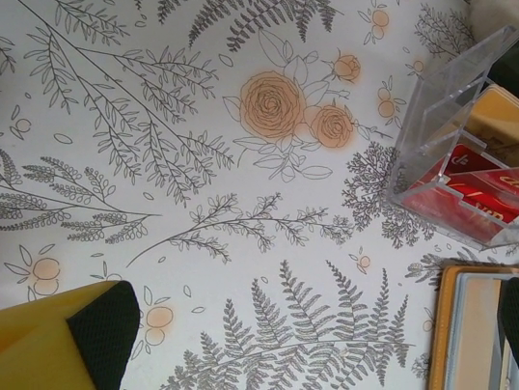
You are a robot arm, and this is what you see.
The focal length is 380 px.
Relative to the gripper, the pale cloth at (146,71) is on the left.
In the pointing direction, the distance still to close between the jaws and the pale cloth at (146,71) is 12.4 cm.
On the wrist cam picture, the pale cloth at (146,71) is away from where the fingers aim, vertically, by 2.8 cm up.
